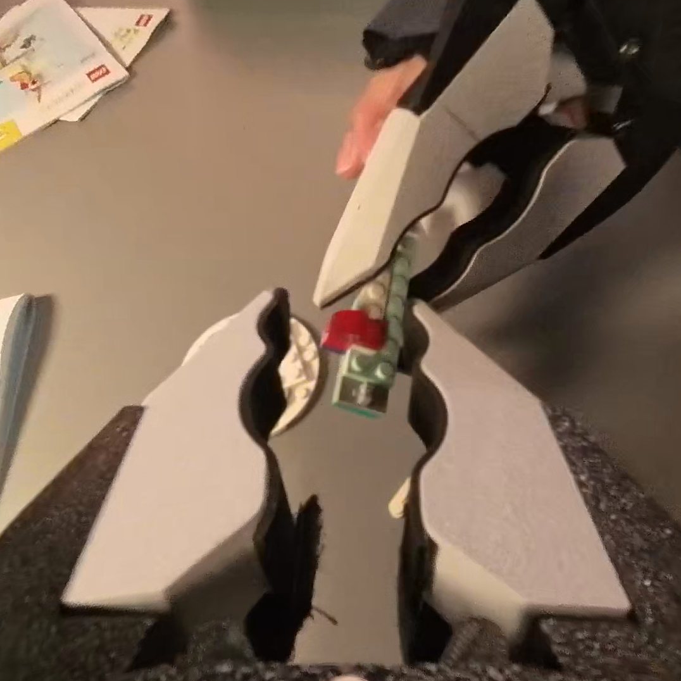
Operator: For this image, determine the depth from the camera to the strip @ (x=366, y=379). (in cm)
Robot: approx. 15.3 centimetres
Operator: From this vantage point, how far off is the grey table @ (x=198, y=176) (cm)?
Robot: approx. 30.1 centimetres
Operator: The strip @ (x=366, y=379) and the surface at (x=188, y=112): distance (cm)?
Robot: approx. 26.3 centimetres
